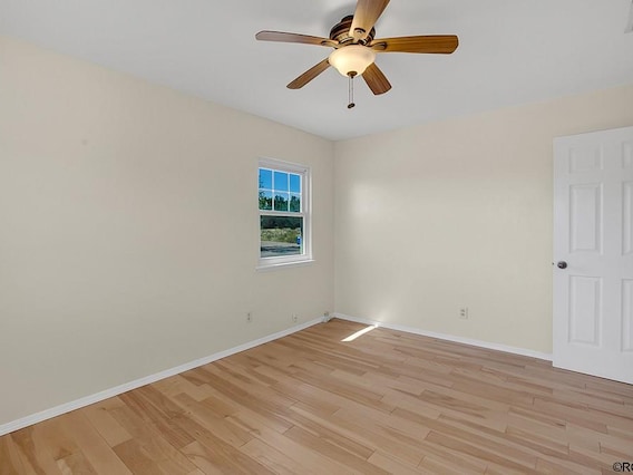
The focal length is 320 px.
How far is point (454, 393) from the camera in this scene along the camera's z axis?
8.61ft

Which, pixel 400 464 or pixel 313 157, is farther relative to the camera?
pixel 313 157

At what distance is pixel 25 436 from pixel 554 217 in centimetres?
449

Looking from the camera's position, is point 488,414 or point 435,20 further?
point 488,414

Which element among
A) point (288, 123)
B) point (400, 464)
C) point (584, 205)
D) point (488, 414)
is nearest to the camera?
point (400, 464)

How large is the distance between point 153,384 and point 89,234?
134 cm

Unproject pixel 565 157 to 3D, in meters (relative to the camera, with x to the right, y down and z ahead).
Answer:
(2.28, -0.73, 3.07)

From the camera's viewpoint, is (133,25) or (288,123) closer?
(133,25)

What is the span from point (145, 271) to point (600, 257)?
393 centimetres

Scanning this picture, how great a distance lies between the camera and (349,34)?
1728mm

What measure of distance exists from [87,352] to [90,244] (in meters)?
0.81

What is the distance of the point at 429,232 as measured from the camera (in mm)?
3951

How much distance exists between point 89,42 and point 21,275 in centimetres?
162

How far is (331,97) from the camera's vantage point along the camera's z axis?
3.07m

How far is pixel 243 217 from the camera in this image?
3467 mm

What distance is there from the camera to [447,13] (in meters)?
1.89

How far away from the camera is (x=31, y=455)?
1817mm

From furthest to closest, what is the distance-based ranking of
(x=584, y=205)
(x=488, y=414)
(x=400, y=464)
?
(x=584, y=205) > (x=488, y=414) > (x=400, y=464)

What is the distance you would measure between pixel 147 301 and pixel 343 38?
246cm

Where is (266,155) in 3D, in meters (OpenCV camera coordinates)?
(-0.58, -0.94, 3.70)

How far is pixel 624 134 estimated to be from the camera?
2.83m

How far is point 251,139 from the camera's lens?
352 centimetres

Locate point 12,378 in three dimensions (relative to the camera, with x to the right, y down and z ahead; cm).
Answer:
(-199, 92, 204)
